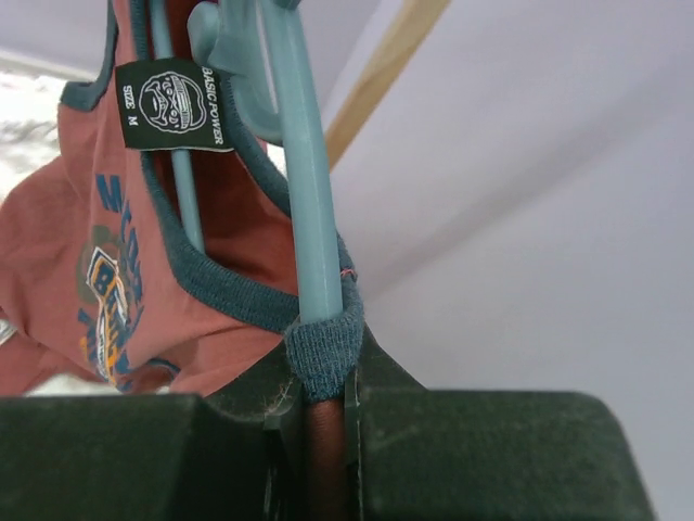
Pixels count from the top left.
- the spot at (x=499, y=177) z-depth: 0.38 m
- the spot at (x=363, y=176) z-depth: 0.55 m
- the spot at (x=52, y=373) z-depth: 0.46 m
- the spot at (x=449, y=204) z-depth: 0.43 m
